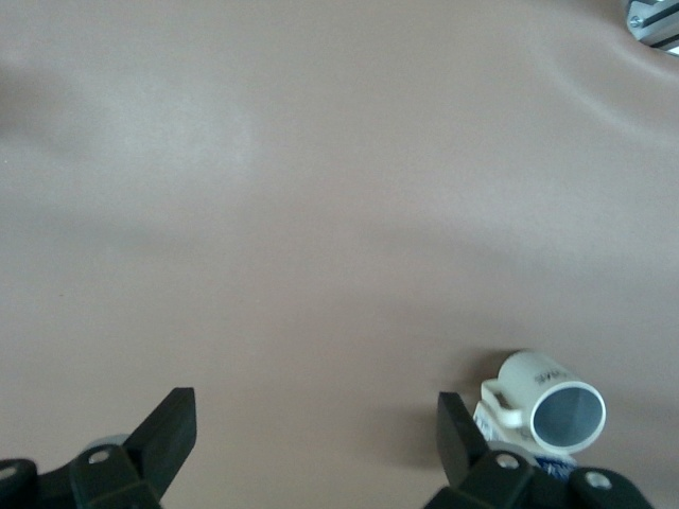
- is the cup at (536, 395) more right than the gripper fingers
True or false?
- true
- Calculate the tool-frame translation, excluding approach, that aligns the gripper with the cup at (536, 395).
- 22.2 centimetres to the right, then 11.2 centimetres down
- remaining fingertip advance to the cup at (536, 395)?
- 27.6 centimetres
